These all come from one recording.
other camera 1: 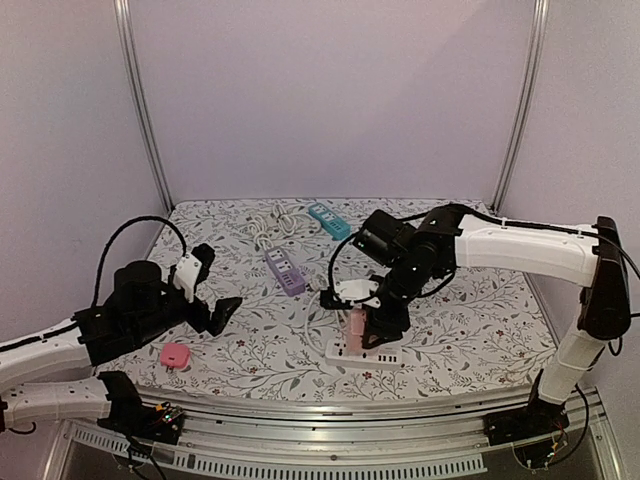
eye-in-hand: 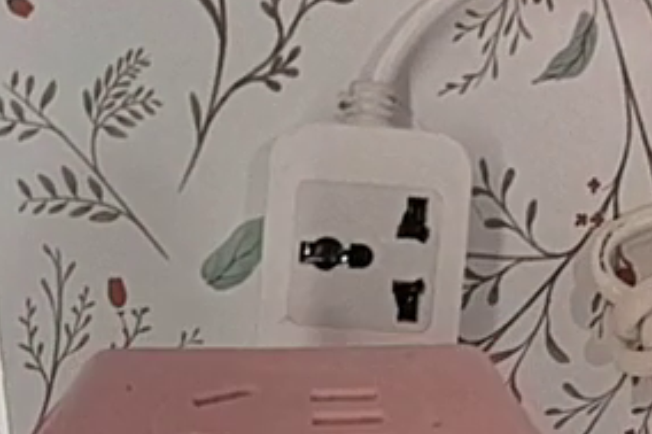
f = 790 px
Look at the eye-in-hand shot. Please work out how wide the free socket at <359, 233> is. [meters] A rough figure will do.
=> 0.03 metres
